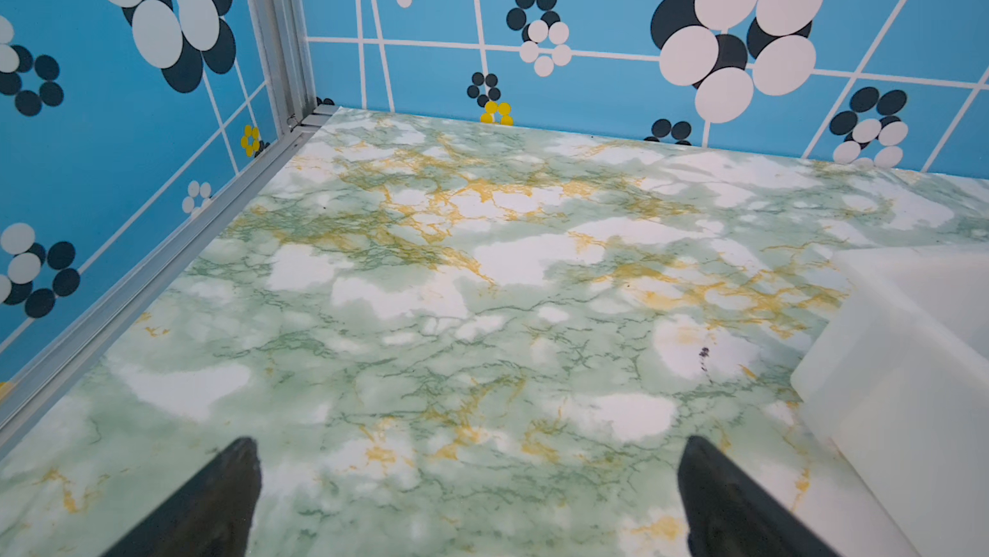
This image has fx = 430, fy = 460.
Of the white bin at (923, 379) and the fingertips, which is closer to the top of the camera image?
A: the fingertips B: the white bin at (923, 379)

B

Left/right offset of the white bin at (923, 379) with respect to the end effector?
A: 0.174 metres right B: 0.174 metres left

A

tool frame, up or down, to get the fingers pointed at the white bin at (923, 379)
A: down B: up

A

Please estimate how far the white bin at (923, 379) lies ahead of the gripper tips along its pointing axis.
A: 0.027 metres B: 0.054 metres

B

